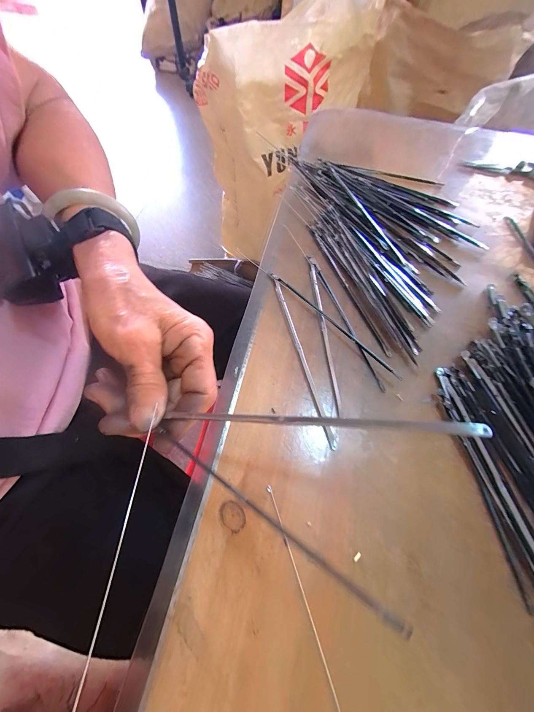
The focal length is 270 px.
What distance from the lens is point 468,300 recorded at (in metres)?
0.29

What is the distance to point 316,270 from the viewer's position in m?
0.30

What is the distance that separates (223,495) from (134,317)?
14.0 centimetres

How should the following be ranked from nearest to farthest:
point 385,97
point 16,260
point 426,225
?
1. point 16,260
2. point 426,225
3. point 385,97

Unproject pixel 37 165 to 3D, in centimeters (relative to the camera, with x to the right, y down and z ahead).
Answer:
(-18.8, -15.7, 22.0)

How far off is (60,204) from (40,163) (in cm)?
5.1

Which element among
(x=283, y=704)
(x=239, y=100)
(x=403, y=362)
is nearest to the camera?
(x=283, y=704)

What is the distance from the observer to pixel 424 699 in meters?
0.15

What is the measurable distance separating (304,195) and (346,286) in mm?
147

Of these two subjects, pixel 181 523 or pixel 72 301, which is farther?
pixel 72 301

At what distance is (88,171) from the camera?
223 millimetres

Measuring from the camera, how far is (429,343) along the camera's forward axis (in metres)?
0.27

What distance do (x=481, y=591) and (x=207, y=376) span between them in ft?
0.75

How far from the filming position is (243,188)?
817mm

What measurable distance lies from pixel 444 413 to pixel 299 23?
0.77 meters

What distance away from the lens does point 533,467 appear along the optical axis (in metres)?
0.20

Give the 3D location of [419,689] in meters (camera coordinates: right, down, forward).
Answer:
(0.089, 0.195, 0.157)

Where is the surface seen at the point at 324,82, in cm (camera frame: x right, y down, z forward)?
(13.2, -62.1, 60.8)

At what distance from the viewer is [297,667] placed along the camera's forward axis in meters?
0.16

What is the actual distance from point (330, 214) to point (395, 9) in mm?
662

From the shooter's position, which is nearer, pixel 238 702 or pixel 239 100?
pixel 238 702

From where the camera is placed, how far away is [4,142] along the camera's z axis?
0.21 m
